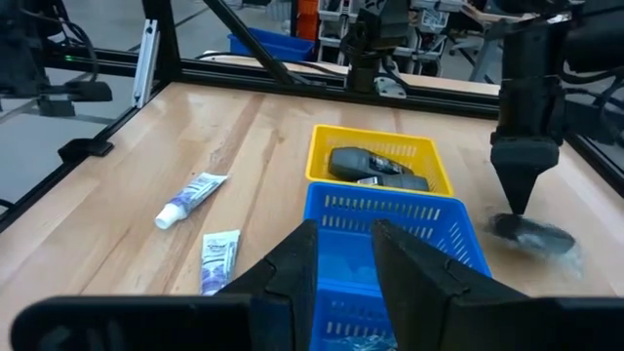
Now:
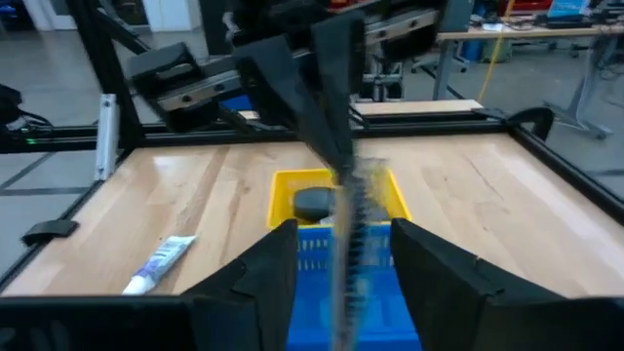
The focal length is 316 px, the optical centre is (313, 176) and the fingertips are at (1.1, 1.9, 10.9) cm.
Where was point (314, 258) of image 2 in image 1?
[346, 217]
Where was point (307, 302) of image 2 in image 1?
[335, 257]
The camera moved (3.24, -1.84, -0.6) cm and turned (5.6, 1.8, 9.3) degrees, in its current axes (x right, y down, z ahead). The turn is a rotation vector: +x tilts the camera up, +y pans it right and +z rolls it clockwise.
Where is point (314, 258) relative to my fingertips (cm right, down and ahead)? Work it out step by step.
In image 1: (346, 217)
Lens distortion: small
With the camera's turn undone = (346, 217) rotated by (-5.6, -1.8, -9.3) degrees = (345, 243)
Disparity in x = 345 - 314 = 31 px
Pixels from centre = 345 - 313 = 32 px
Depth = (focal length × move right - pixels from centre × move ahead) / disparity = (316 × 3.24 - 32 × (-0.6)) / 31 = (1023.84 - (-19.2)) / 31 = 1043.04 / 31 = 33.6 cm
Right of the camera = (x - centre x) × depth / focal length = (314 - 313) × 33.6 / 316 = 0.1 cm
Down from the camera = (y - centre y) × depth / focal length = (258 - 176) × 33.6 / 316 = 8.7 cm
Offset = (right, down, depth) - fingertips = (0.1, 8.7, 33.6) - (1.1, 1.9, 10.9) = (-1.0, 6.8, 22.7) cm
Between the fingers? no
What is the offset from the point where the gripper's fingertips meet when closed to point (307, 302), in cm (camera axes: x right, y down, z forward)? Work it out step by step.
In image 1: (335, 257)
Lens distortion: small
With the camera's turn undone = (335, 257) rotated by (-5.6, -1.8, -9.3) degrees = (341, 286)
Disparity in x = 341 - 307 = 34 px
Pixels from centre = 341 - 313 = 28 px
Depth = (focal length × move right - pixels from centre × move ahead) / disparity = (316 × 3.24 - 28 × (-0.6)) / 34 = (1023.84 - (-16.8)) / 34 = 1040.64 / 34 = 30.6 cm
Right of the camera = (x - centre x) × depth / focal length = (307 - 313) × 30.6 / 316 = -0.6 cm
Down from the camera = (y - centre y) × depth / focal length = (302 - 176) × 30.6 / 316 = 12.2 cm
Offset = (right, down, depth) - fingertips = (-0.6, 12.2, 30.6) - (1.1, 1.9, 10.9) = (-1.7, 10.3, 19.7) cm
Between the fingers? no
